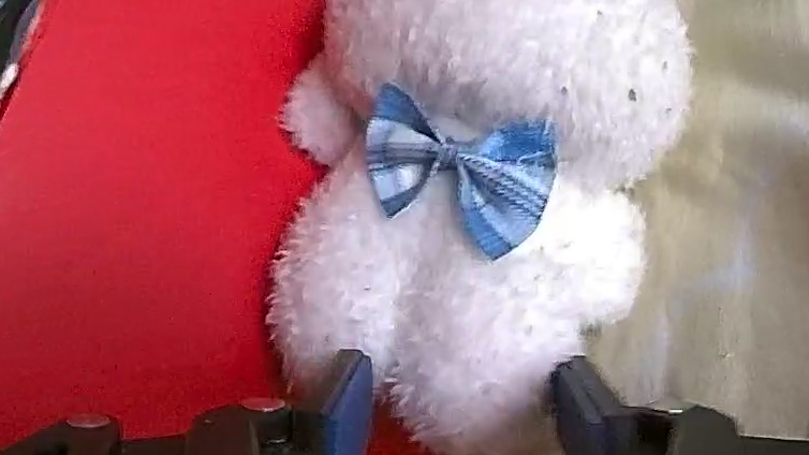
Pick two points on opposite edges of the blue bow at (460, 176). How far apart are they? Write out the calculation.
Physical size ~ 3.7 cm
Opposite edges: (365, 152), (549, 199)
Size in the image = sqrt((549 - 365)**2 + (199 - 152)**2) = 190 px
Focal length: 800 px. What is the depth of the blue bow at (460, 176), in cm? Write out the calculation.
Distance from the camera = focal length * physical size / size in the image = 800 * 3.7 / 190 = 15.6 cm
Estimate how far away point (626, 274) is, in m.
0.156
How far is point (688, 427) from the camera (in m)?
0.089
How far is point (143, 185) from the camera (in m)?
0.158
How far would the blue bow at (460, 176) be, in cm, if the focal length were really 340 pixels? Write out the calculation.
Distance from the camera = focal length * physical size / size in the image = 340 * 3.7 / 190 = 6.6 cm
